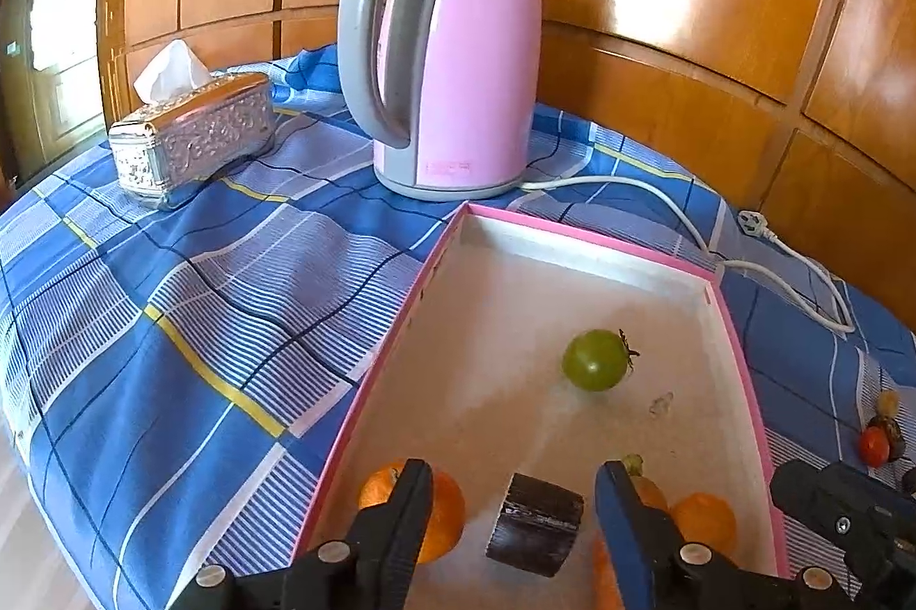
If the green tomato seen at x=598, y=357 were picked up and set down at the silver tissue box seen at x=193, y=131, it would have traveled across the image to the left.
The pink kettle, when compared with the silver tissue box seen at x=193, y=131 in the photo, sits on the right.
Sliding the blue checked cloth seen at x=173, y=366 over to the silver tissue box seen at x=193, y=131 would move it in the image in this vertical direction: up.
